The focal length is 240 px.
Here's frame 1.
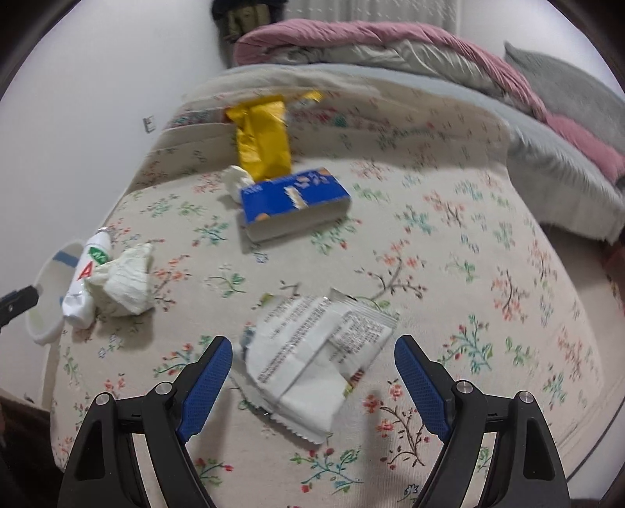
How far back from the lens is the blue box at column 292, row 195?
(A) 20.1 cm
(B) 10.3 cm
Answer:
A
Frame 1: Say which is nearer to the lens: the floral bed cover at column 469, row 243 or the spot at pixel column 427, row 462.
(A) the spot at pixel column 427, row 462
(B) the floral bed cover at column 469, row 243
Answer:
A
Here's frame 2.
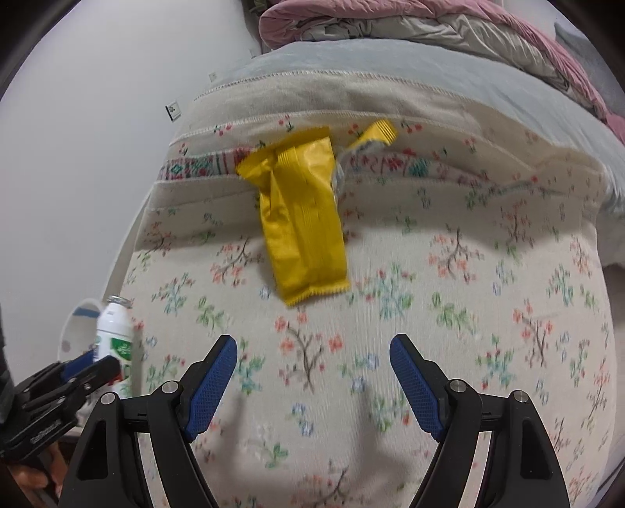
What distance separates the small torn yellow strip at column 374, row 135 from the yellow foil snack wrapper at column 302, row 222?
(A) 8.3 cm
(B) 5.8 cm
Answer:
A
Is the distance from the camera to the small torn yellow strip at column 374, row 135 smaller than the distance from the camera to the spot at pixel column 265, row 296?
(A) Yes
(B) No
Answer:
A
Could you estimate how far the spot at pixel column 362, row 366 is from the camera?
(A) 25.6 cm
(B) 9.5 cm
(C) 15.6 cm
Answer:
C
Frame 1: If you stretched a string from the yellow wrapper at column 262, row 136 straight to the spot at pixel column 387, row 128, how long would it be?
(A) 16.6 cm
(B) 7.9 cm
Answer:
A
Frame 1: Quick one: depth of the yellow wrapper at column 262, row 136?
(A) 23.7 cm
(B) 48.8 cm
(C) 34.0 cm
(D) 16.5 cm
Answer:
A
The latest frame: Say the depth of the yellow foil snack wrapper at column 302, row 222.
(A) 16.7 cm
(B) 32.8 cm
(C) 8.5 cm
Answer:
A
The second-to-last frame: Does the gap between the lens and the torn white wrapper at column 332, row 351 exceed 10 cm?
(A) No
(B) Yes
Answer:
B
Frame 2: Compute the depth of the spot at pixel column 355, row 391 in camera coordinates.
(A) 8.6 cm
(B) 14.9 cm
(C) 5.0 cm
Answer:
B
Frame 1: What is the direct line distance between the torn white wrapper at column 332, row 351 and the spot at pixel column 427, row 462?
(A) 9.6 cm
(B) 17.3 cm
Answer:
A
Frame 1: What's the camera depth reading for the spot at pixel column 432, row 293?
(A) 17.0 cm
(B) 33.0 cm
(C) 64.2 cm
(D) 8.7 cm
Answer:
A
